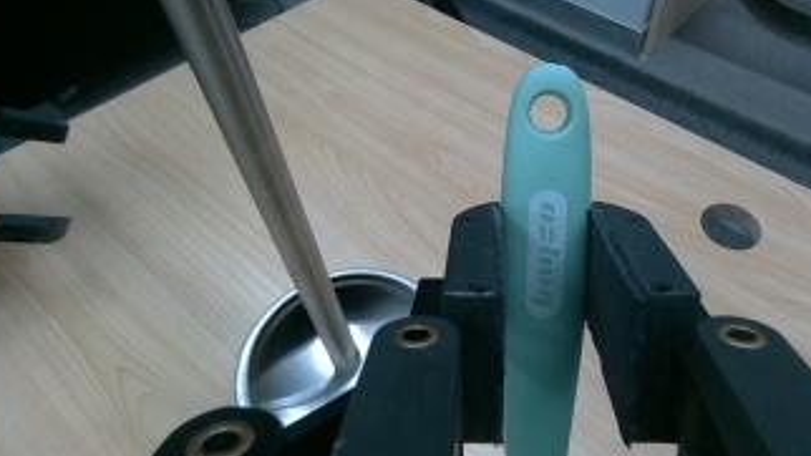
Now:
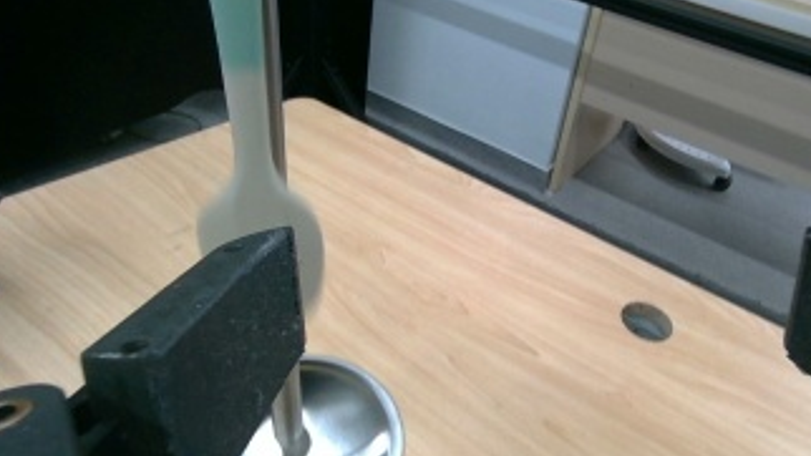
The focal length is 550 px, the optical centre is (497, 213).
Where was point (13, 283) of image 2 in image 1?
[100, 201]
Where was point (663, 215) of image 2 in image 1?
[776, 76]
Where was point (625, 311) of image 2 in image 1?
[707, 214]
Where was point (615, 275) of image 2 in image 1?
[700, 172]
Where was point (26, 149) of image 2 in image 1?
[131, 45]
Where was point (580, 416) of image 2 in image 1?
hidden
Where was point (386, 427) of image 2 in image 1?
hidden
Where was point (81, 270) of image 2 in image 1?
[154, 185]
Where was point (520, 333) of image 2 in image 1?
hidden
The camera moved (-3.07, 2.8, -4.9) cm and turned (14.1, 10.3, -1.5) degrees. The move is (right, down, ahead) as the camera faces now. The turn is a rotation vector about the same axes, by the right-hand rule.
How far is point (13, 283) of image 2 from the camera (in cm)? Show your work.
Same point in image 1: (100, 201)
Lens distortion: small
Corrected for the turn = (100, 201) rotated by (-14.1, -10.3, 1.5) degrees = (-90, 335)
Shift in x = -90 - 13 = -103 px
Pixels from centre = -90 - 497 = -587 px
Depth = (focal length · move right - pixels from centre · move ahead) / shift = (550 · (-3.07) - (-587) · (-4.9)) / (-103) = (-1688.5 - 2876.3) / (-103) = -4564.8 / (-103) = 44.3 cm
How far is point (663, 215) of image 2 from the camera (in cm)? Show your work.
Same point in image 1: (776, 76)
Lens distortion: small
Corrected for the turn = (776, 76) rotated by (-14.1, -10.3, 1.5) degrees = (656, 224)
Shift in y = 224 - 215 = 9 px, too small to triangulate
Depth ≈ 177.2 cm
